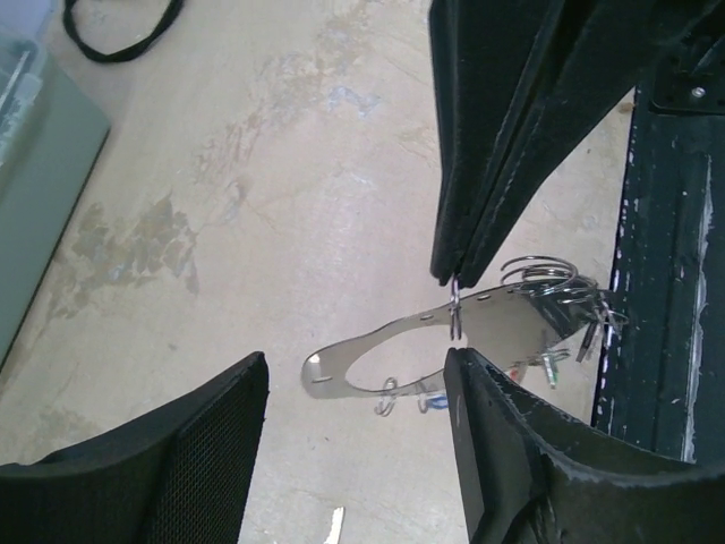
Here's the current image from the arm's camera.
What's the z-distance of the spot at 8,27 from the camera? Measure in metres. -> 0.45
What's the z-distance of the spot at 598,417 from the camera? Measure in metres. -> 0.36
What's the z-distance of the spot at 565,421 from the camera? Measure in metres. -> 0.09
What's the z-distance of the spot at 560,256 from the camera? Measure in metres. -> 0.40
